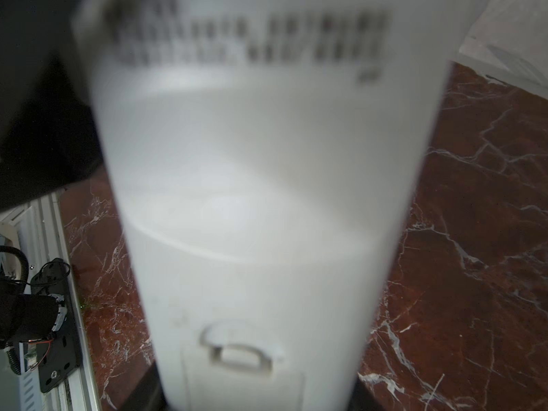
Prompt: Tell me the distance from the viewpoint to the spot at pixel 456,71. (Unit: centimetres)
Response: 38.3 centimetres.

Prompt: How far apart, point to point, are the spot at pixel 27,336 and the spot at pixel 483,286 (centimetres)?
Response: 59.7 centimetres.

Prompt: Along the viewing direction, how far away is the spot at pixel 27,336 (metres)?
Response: 0.301 metres.

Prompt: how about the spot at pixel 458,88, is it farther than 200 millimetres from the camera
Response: Yes.

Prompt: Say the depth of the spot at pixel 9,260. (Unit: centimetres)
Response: 38.7 centimetres.

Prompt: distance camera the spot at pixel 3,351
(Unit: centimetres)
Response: 35.4 centimetres.

